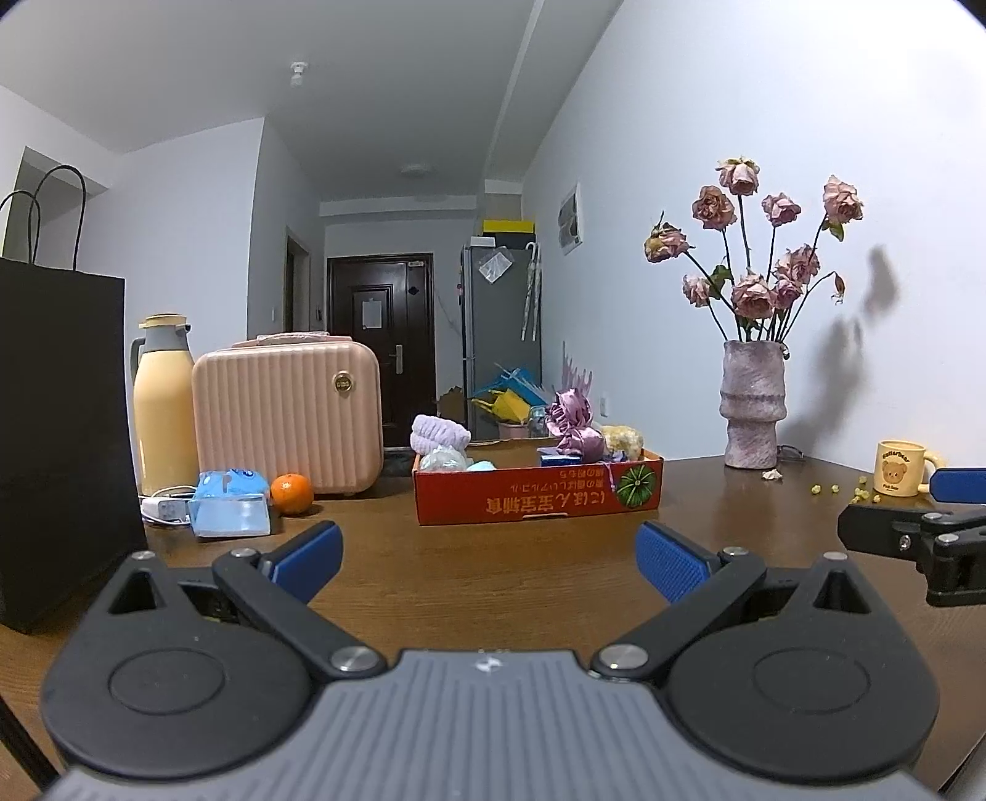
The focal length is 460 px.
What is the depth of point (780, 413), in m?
0.739
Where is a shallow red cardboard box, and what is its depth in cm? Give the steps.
Location: (537, 496)
Opposite edges: (415, 487), (662, 469)
Size in the image = sqrt((662 - 415)^2 + (487 - 469)^2) = 248 px
True size ≈ 32.4 cm
Depth = focal length * true size / size in the image = 460 * 32.4 / 248 = 60.1 cm
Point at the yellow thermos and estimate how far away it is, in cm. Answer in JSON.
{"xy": [164, 407], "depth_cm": 61.9}
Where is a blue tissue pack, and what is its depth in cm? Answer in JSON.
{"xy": [230, 503], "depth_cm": 48.9}
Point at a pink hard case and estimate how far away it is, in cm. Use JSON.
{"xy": [287, 416], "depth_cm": 64.6}
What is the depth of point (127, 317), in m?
2.416
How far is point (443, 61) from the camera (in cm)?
208.8
